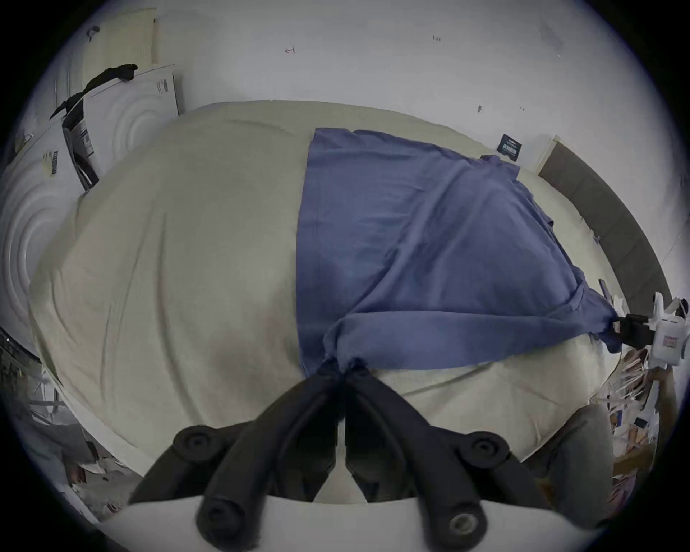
What distance separates pixel <211, 385> from the camera? (in cm) Reply in plain English.

In camera coordinates, pixel <211, 385> has a depth of 11.2 cm.

Depth of pixel <461, 171> from the viewer? (in cm) Reply in plain English.

The z-distance from the camera to pixel <461, 171> is 33.6 cm.

what is distance between pixel <182, 283> and pixel <484, 247>
(in cm) Reply in plain English.

The actual distance between pixel <182, 283> and pixel <484, 247> is close to 34.3 cm.

